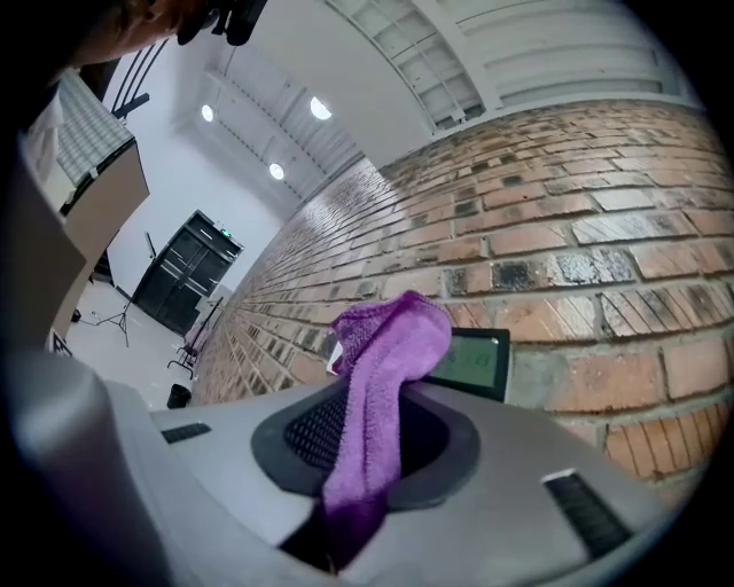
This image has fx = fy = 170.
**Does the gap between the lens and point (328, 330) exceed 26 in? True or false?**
false

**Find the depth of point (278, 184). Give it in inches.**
It's about 203.6 in away.

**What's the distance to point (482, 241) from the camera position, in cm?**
It's 23.5 cm away.

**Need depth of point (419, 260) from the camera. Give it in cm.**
Looks like 30.1 cm.

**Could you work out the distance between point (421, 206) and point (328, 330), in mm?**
About 373 mm.

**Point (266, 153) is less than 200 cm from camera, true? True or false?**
false

